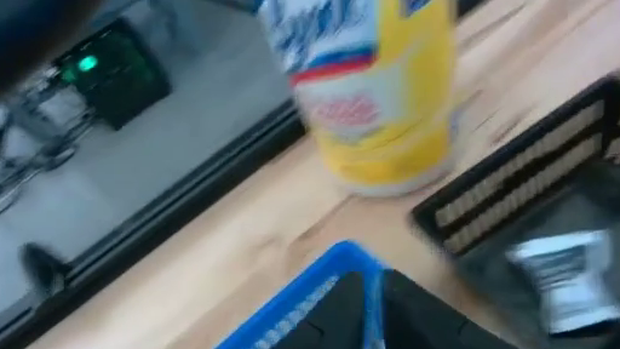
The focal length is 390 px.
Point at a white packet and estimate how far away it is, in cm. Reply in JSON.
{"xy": [566, 259], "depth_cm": 21.9}
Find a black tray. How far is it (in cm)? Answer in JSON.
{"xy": [610, 167], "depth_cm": 25.2}
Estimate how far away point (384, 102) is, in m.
0.229
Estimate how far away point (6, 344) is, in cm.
30.3
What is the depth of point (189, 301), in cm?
29.1
